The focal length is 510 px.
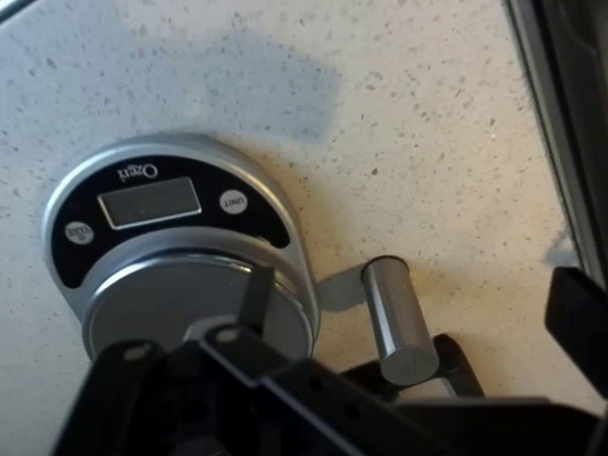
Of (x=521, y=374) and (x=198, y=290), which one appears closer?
(x=198, y=290)

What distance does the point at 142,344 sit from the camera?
10.9cm

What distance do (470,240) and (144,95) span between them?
0.730 ft

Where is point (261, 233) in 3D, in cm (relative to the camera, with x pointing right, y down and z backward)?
(-2.5, 0.3, -30.0)

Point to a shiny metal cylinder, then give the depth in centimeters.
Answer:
(395, 317), 30.5 centimeters

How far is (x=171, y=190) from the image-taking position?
0.281m

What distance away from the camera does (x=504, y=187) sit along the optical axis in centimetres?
31.6

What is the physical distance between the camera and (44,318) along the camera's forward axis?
36.3cm

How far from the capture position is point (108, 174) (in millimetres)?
274

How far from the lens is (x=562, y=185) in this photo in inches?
12.18

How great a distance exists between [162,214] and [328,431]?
22.8cm

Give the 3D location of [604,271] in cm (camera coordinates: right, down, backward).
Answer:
(19.8, 2.9, -33.2)

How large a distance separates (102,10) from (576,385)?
0.447 meters

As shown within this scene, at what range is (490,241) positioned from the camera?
34.0 centimetres

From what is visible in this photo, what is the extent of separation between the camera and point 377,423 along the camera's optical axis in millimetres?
81

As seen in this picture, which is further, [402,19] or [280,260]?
[280,260]

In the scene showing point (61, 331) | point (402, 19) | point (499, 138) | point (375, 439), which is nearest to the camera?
point (375, 439)

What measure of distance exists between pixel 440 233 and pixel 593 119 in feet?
0.376
